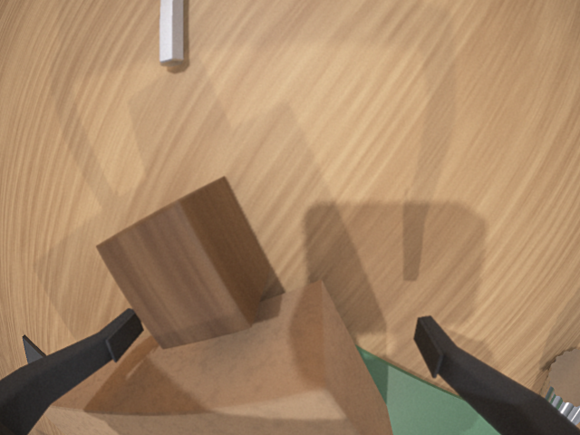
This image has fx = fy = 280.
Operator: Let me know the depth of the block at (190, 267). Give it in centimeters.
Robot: 6.3 centimeters
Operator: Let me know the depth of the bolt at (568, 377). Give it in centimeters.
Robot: 8.9 centimeters
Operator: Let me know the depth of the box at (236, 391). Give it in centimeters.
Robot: 6.2 centimeters
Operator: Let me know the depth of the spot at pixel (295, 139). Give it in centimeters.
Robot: 8.9 centimeters
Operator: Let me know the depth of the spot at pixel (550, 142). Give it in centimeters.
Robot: 7.8 centimeters
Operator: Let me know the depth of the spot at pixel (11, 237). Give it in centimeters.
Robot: 11.5 centimeters
